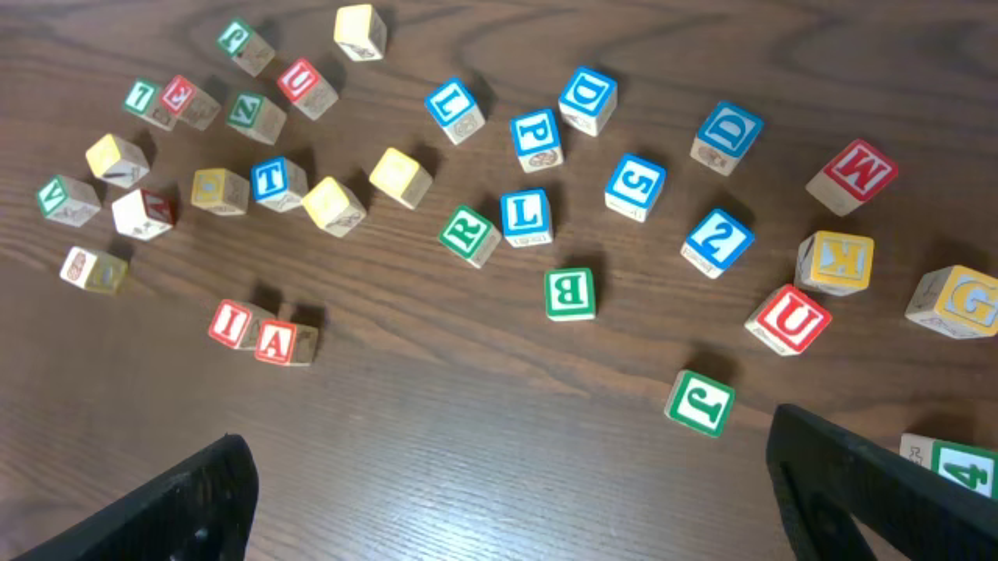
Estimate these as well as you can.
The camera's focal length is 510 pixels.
The arm sets a ruler down so it separates the cube seen at (729,131) from the block seen at (955,301). Which side of the ruler is the cube seen at (729,131) on in the image, left or right? left
Which side of the block seen at (955,301) is the cube seen at (729,131) not on, right or left? right
